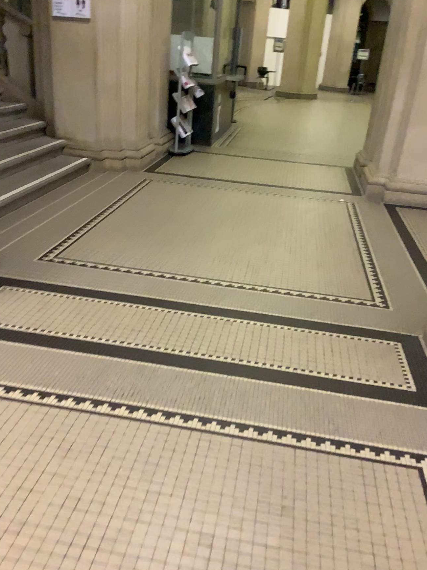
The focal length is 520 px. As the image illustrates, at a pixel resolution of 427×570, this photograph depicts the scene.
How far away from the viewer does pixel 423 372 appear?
8.98 ft

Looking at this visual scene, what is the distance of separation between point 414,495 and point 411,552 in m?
0.26

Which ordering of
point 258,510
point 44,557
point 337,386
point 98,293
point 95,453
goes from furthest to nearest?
point 98,293, point 337,386, point 95,453, point 258,510, point 44,557

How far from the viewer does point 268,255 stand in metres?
4.10

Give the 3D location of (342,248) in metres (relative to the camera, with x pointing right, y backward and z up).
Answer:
(1.09, -4.41, 0.31)

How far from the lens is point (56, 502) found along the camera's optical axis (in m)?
1.79

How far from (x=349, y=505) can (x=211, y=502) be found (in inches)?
19.6

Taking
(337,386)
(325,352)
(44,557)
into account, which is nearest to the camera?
(44,557)

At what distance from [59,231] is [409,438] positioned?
121 inches

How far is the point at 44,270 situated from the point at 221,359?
59.6 inches

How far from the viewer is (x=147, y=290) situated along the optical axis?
11.0 feet

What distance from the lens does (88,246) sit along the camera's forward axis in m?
3.99

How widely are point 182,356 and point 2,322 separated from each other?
40.4 inches

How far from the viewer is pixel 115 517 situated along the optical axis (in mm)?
1755

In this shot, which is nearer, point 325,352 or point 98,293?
point 325,352

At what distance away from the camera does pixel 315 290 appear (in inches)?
141

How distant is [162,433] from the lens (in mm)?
2146

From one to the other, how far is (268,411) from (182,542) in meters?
0.79

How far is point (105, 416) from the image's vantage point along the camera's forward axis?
2.21 metres

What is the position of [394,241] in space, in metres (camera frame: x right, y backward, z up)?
(1.63, -4.70, 0.40)

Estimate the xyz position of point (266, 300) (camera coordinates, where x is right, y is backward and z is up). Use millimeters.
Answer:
(340, -3370, -99)

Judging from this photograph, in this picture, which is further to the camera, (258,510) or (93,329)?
(93,329)

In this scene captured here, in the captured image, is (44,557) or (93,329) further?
(93,329)
